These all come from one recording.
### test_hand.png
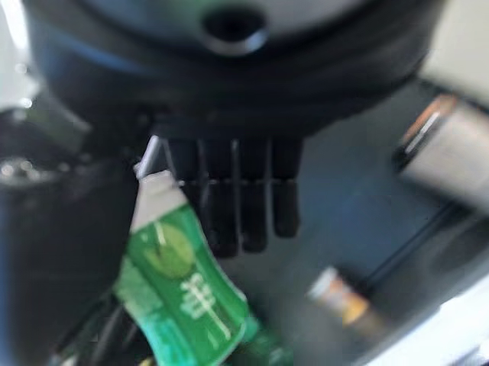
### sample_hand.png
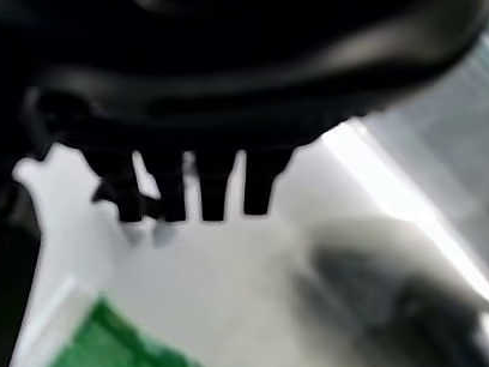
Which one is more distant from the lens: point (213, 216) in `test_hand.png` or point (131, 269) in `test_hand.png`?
point (213, 216) in `test_hand.png`

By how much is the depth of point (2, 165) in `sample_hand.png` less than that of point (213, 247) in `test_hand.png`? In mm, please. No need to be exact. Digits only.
47

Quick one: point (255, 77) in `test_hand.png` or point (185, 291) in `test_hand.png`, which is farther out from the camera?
point (185, 291) in `test_hand.png`

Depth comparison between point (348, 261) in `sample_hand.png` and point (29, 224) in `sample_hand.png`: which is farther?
point (348, 261) in `sample_hand.png`

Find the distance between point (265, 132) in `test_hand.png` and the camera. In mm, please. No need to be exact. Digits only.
75

